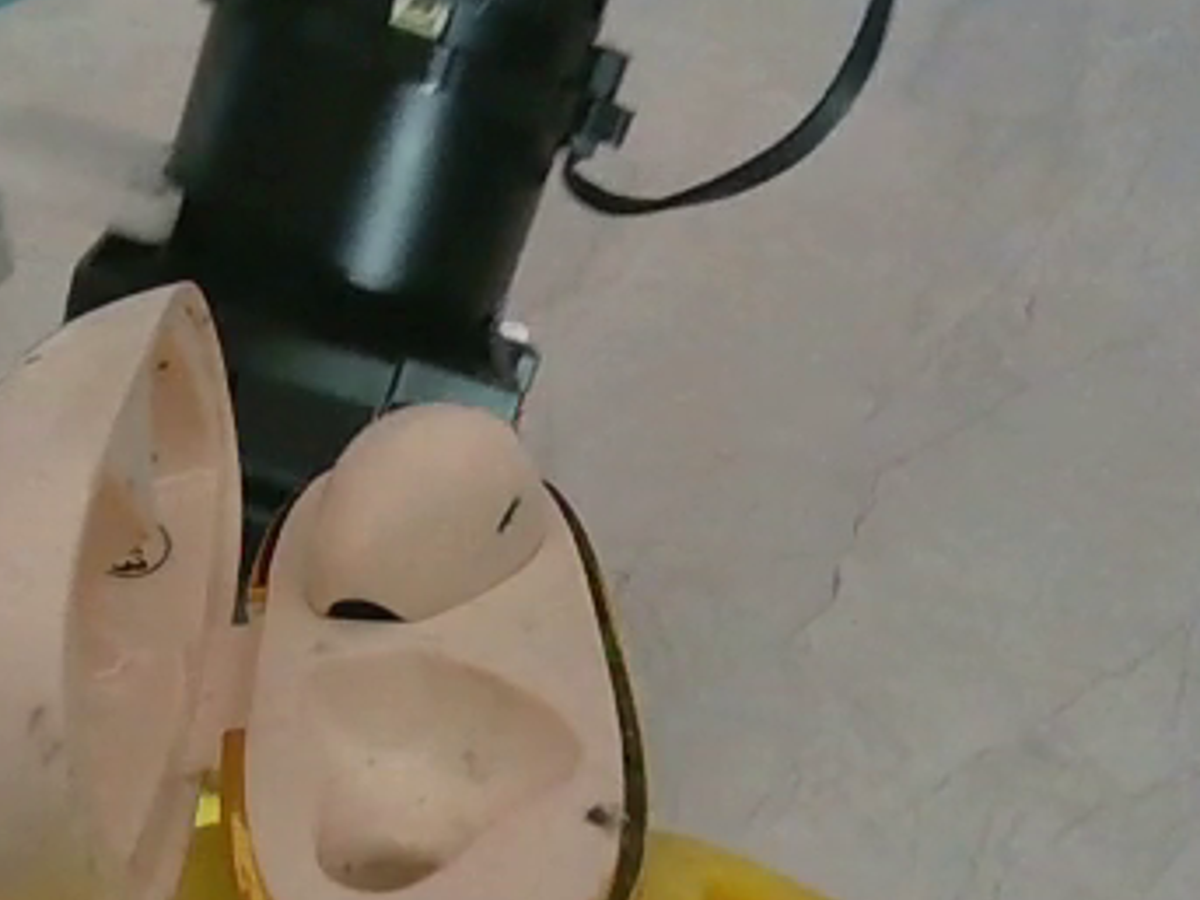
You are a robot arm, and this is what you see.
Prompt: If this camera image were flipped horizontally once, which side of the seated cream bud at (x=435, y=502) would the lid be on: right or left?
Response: Right

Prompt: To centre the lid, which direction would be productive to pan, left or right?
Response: Left

